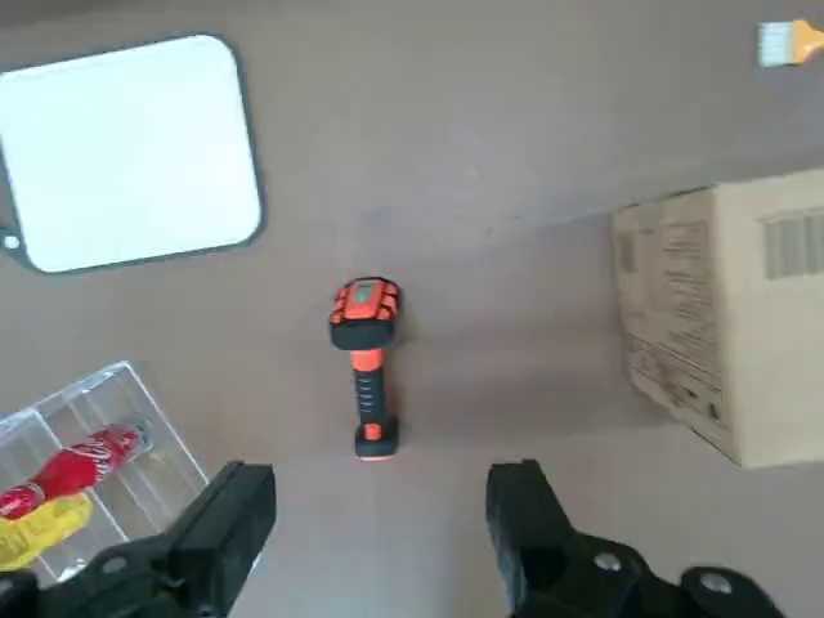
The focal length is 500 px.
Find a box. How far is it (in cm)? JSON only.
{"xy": [734, 321], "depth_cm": 33.9}
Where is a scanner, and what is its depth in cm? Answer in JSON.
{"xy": [365, 362], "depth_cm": 51.8}
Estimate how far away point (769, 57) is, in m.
0.524
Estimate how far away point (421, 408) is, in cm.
60.3
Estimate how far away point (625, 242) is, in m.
0.514
